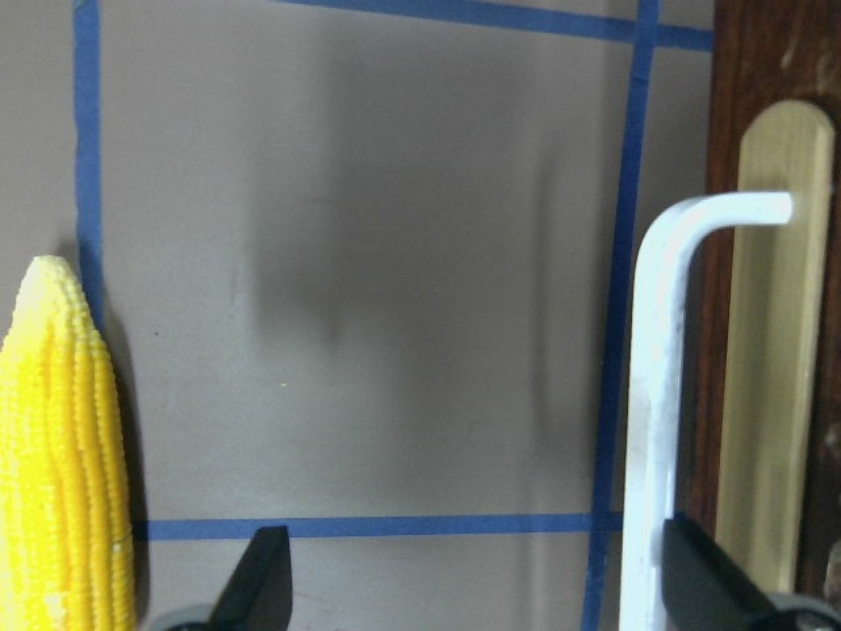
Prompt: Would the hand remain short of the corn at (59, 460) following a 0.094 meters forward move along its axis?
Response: no

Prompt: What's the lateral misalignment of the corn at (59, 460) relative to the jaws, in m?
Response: left: 0.149 meters

